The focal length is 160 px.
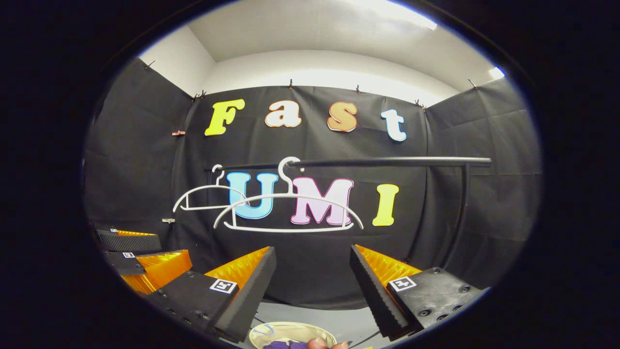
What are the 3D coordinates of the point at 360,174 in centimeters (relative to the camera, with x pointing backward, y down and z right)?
(-90.6, -2.5, 29.6)

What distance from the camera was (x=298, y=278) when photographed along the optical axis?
810 mm

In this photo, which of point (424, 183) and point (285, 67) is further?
point (285, 67)

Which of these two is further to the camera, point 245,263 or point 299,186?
point 299,186

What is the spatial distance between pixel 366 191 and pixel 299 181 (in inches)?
16.32

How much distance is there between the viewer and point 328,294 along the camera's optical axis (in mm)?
800

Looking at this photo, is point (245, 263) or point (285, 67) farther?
point (285, 67)

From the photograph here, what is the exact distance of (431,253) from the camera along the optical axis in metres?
0.714

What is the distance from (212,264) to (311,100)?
1.503m

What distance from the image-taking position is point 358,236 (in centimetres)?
87.2

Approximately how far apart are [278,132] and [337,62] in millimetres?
1220

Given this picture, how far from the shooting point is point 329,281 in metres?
0.817

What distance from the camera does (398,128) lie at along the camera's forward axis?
0.946 meters

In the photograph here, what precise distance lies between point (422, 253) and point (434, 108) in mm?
1320

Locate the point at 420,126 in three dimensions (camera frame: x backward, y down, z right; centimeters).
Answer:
(-97.3, -48.3, 89.5)

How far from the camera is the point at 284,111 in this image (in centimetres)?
89.5

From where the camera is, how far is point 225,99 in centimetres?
87.7
